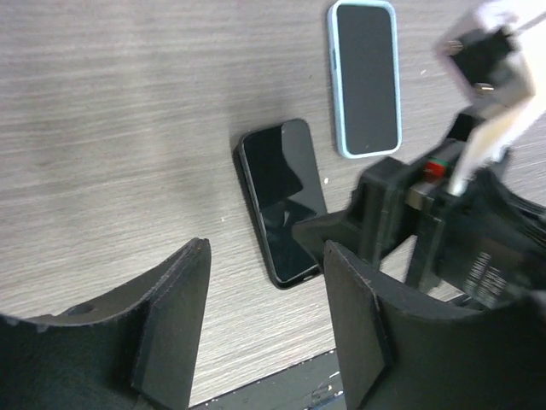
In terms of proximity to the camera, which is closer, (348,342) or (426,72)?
(348,342)

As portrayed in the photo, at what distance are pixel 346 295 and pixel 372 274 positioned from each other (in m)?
0.01

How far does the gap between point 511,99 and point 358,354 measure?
11.1cm

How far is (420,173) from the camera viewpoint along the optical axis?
0.15 metres

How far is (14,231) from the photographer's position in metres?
0.25

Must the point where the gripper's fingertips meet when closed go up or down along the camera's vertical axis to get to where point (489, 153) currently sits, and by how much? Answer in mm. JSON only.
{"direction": "up", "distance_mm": 42}

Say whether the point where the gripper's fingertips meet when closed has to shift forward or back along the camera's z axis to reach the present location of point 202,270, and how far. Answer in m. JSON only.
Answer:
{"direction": "back", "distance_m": 0.019}

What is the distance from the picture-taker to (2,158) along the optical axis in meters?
0.24

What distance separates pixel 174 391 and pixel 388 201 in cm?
10.8

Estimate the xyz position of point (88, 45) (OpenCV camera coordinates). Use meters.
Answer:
(-0.141, -0.123, 0.252)

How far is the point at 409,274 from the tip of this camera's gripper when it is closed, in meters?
0.08

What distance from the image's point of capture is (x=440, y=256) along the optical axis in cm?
16.9

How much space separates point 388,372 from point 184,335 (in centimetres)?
6.2

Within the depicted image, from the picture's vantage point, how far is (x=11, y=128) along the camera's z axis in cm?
24.1

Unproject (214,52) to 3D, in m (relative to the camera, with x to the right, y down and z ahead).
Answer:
(-0.051, -0.133, 0.288)

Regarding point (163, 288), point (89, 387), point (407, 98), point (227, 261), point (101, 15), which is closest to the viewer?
point (89, 387)

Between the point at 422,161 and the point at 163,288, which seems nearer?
the point at 163,288

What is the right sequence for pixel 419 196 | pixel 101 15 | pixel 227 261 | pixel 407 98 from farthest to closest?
pixel 407 98 > pixel 227 261 > pixel 101 15 > pixel 419 196

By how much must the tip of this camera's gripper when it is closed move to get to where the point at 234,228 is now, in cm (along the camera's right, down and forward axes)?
(-3.4, 0.2, 16.5)

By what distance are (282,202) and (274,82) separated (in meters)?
0.11

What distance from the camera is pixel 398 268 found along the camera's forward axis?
0.40 m

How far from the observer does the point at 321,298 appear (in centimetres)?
36.2

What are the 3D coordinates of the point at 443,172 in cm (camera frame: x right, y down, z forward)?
(7.7, -1.6, 15.2)

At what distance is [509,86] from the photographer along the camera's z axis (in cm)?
12.4

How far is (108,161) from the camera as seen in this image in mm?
268

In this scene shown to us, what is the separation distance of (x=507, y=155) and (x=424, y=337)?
0.17 meters
